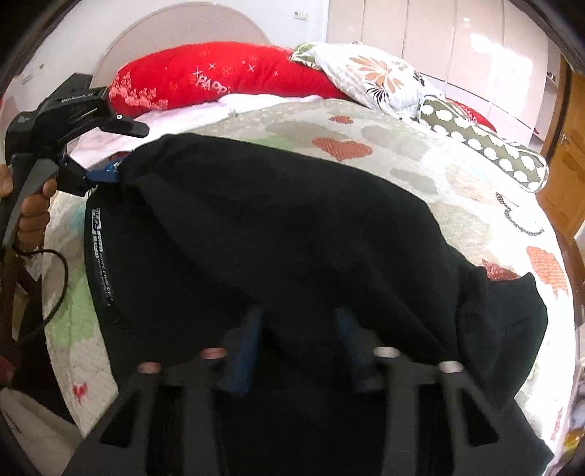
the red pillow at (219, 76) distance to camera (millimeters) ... 518
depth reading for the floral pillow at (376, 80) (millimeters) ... 482
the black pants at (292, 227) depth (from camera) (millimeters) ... 147
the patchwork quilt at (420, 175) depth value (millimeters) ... 268
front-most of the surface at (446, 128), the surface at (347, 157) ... surface at (347, 157)
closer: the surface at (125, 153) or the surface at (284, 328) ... surface at (284, 328)
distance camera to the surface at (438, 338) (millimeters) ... 102
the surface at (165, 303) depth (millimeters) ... 124
